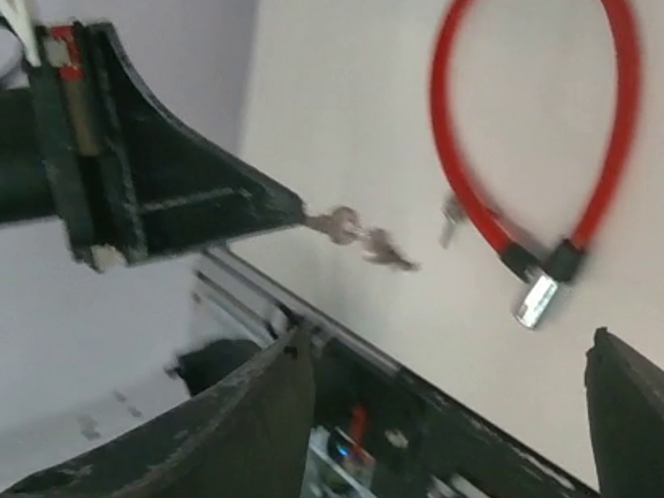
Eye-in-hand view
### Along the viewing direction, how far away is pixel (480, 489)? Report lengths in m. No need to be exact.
I'd estimate 0.49 metres.

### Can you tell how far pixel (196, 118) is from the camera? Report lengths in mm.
809 millimetres from the camera.

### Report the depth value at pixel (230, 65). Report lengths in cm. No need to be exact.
Maybe 81 centimetres.

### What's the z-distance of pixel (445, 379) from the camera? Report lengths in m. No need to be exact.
Somewhere near 0.52 metres.

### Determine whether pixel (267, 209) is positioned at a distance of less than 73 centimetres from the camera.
yes

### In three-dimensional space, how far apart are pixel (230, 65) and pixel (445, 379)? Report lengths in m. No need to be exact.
~0.46 metres

